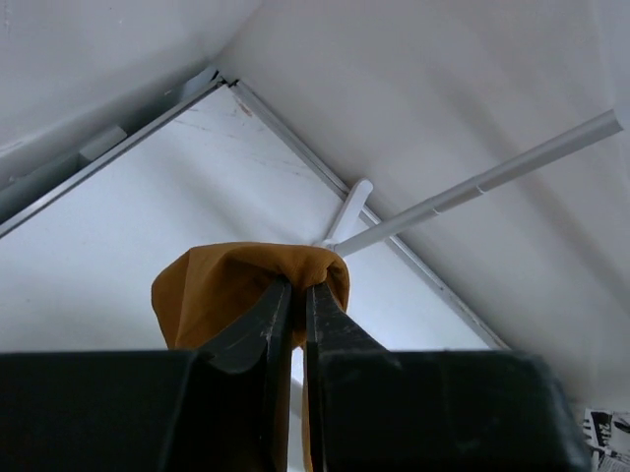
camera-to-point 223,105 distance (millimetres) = 666
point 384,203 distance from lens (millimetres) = 759
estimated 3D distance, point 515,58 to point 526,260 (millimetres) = 357
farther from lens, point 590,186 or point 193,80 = point 193,80
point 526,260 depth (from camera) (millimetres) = 687
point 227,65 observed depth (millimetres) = 702
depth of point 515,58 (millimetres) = 483
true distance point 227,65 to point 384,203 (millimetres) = 390
